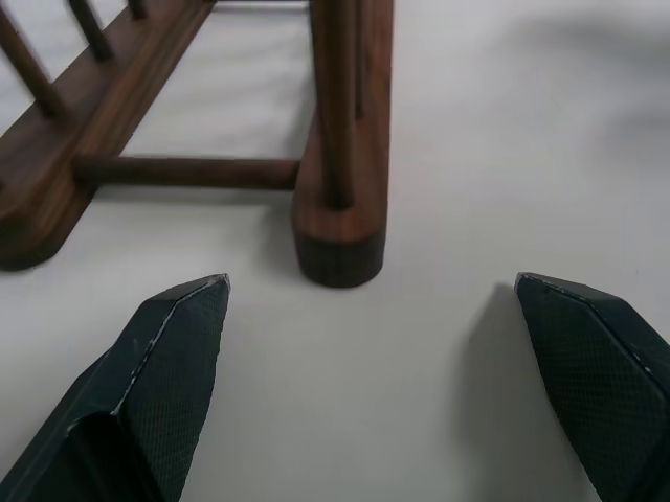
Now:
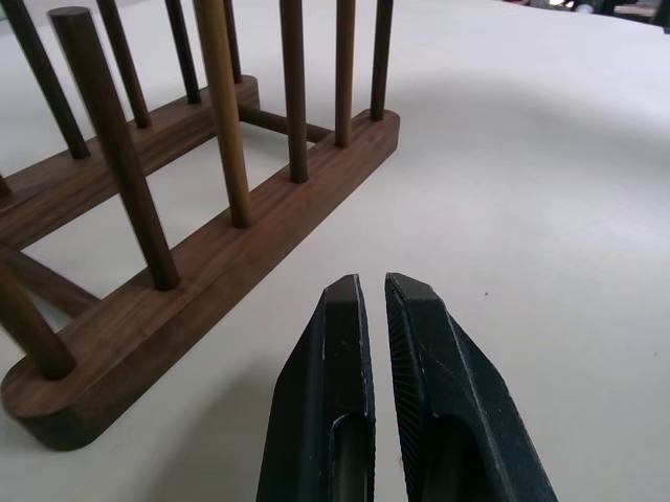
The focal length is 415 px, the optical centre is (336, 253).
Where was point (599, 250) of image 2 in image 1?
out of view
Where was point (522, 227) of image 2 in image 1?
out of view
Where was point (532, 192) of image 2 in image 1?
out of view
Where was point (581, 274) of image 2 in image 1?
out of view
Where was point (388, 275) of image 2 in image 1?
on the gripper
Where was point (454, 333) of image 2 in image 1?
on the gripper
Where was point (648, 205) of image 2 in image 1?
out of view
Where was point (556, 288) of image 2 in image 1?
out of view
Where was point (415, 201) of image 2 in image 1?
out of view
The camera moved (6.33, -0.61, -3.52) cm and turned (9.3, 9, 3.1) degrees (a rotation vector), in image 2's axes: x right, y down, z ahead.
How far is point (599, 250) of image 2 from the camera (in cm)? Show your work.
Same point in image 1: out of view, so can't triangulate
Estimated depth ≈ 17.8 cm
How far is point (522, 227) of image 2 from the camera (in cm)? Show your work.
Same point in image 1: out of view, so can't triangulate
Estimated depth ≈ 18.8 cm
